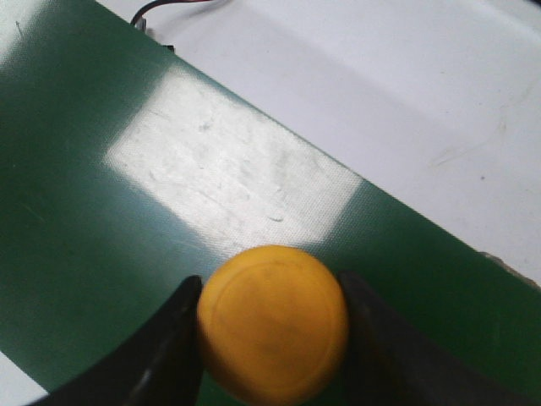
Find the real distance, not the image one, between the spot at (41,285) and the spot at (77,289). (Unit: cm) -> That's roughly 1.6 cm.
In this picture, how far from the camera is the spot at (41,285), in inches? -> 7.0 in, roughly.
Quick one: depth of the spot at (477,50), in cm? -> I'd say 26.3 cm.
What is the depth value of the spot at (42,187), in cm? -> The depth is 18.6 cm.
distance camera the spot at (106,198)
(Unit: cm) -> 18.4 cm, roughly.
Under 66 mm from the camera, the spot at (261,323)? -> no
